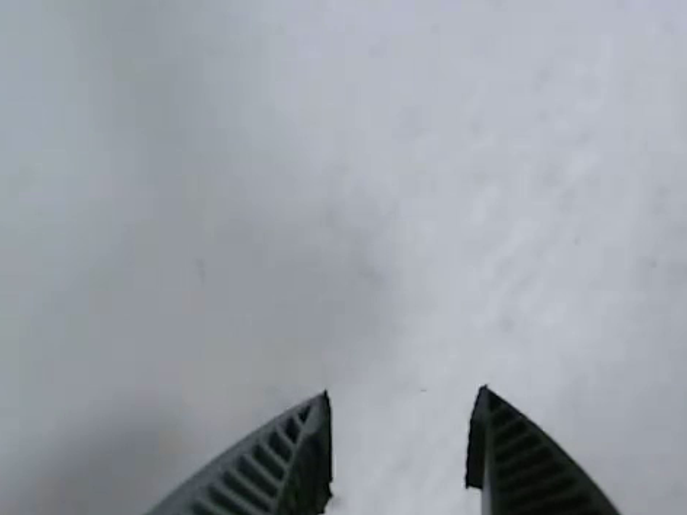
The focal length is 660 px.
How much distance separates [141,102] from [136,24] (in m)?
0.02

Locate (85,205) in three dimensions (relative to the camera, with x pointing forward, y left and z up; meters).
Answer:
(0.165, 0.064, 0.013)

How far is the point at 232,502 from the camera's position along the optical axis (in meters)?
0.10

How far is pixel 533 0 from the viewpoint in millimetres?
166

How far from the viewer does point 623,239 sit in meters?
0.16

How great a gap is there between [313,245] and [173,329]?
0.130 feet

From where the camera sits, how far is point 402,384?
6.19 inches

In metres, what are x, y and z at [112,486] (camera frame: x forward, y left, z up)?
(0.158, 0.055, -0.055)

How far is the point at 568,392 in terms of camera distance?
0.16 m

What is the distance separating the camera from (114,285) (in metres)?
0.16

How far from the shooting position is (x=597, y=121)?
16.2cm

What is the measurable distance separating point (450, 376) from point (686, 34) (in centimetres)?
10.2

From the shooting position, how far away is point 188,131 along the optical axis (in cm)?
16.6

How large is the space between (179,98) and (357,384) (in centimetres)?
8.3

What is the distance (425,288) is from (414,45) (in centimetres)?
6.0

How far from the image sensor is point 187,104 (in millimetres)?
167

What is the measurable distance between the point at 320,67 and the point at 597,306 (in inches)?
3.51

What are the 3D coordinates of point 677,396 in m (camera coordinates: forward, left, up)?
(0.155, -0.079, -0.033)
